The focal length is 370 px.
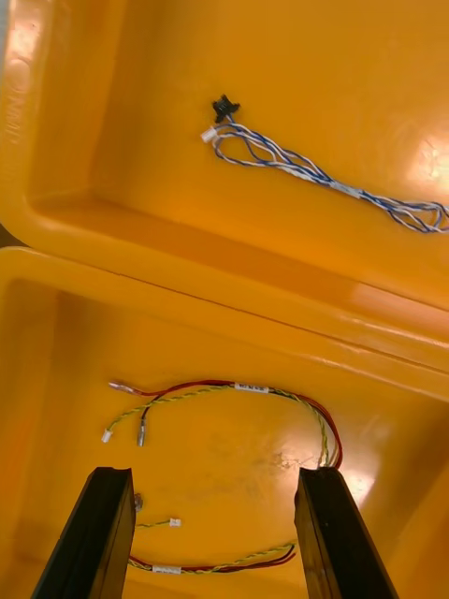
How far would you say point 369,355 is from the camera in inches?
6.92

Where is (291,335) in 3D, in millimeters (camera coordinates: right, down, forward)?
(35, 17, 173)

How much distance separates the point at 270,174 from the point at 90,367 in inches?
6.72

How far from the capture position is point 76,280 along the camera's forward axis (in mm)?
164

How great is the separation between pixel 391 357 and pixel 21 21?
0.207 meters

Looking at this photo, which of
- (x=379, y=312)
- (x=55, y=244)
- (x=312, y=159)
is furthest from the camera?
(x=312, y=159)

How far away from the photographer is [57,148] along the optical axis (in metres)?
0.165

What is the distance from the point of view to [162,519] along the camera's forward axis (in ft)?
0.958

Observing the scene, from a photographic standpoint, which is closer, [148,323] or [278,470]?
[148,323]

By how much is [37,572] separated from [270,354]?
0.272 metres

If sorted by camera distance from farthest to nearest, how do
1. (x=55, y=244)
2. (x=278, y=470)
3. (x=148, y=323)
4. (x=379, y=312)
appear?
(x=278, y=470) → (x=148, y=323) → (x=379, y=312) → (x=55, y=244)

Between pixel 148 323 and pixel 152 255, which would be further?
pixel 148 323

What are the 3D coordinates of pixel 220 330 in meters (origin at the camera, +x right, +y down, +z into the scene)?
(0.002, 0.015, 0.172)

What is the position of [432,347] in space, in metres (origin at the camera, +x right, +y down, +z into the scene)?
(0.103, 0.023, 0.175)

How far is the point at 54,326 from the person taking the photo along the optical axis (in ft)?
0.791

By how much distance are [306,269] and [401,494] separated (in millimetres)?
206

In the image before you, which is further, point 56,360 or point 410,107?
point 56,360

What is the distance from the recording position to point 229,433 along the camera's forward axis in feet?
0.874

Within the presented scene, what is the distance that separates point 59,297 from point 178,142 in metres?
0.121

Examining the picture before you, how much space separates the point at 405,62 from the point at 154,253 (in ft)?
0.548

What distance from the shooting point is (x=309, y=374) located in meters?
0.252

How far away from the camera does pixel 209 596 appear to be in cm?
31.9

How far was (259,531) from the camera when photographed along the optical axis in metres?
0.296
